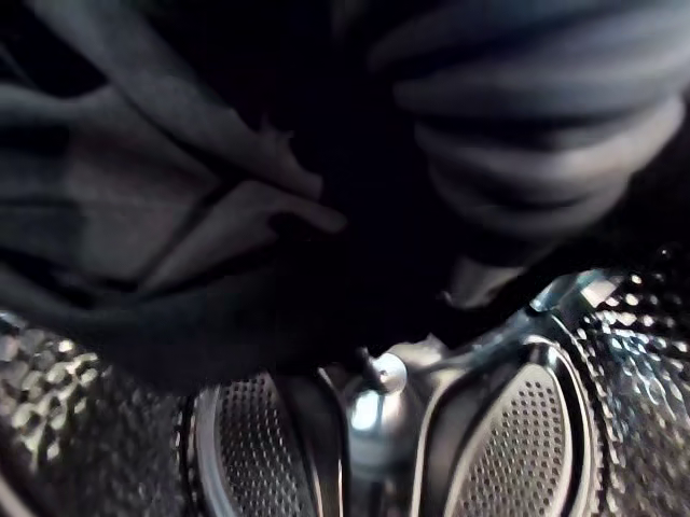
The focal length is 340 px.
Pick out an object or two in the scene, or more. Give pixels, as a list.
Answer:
- dark cloth [163, 214]
- perforated steel drum wall [518, 431]

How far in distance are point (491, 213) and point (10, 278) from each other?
0.292 ft

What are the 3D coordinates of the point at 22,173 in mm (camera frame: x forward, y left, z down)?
(69, 68, -21)

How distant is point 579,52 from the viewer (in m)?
0.06

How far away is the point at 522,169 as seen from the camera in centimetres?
7.7

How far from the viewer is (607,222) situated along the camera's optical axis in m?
0.07

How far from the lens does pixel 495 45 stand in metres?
0.06

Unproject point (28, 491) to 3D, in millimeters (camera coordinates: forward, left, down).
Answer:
(142, 140, 93)

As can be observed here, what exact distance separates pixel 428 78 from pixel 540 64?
2.1 cm

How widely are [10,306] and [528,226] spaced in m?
0.10

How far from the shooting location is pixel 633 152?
74 mm

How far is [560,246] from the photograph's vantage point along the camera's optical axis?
7.3 cm

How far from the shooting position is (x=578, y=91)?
6.7cm

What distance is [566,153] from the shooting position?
7.4cm

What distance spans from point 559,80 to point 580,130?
0.01 metres
